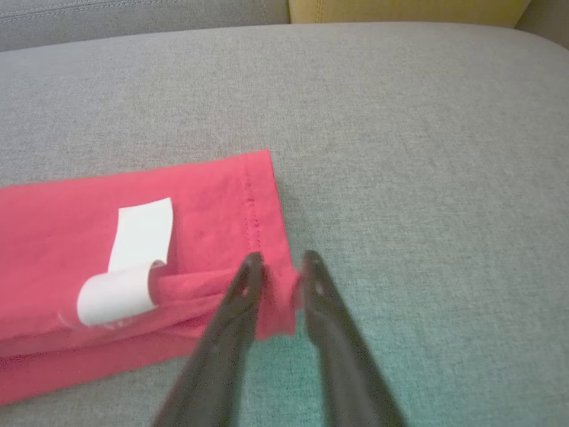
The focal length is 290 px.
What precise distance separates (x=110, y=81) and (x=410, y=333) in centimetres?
26.1

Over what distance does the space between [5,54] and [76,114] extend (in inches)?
6.04

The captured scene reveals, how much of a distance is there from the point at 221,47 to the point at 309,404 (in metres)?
0.268

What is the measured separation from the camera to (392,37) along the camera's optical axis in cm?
27.5

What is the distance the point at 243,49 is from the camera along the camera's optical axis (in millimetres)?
253

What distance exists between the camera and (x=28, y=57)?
0.829 ft

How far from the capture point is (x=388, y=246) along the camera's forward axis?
0.509 feet

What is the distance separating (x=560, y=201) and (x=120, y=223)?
247 millimetres

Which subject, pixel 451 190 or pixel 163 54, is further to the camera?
pixel 163 54

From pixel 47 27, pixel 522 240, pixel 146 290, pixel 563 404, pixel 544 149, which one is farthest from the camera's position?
pixel 47 27

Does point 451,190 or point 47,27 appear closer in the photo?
point 451,190

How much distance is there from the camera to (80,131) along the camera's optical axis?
191 millimetres

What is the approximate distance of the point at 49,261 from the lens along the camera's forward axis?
0.393 feet

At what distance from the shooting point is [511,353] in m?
0.131

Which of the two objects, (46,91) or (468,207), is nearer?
(468,207)

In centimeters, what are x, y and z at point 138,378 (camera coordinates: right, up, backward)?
(-6.4, -7.2, -12.0)

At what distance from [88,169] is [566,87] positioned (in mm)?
371

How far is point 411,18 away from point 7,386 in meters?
0.495

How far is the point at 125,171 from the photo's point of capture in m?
0.173

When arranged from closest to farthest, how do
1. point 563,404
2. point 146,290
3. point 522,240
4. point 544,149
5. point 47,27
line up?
point 146,290, point 563,404, point 522,240, point 544,149, point 47,27

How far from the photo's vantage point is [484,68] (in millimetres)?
250

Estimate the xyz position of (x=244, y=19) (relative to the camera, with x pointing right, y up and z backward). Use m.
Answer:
(-0.055, 0.265, -0.416)

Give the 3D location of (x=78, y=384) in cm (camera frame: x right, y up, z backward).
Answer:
(-9.0, -7.5, -11.8)
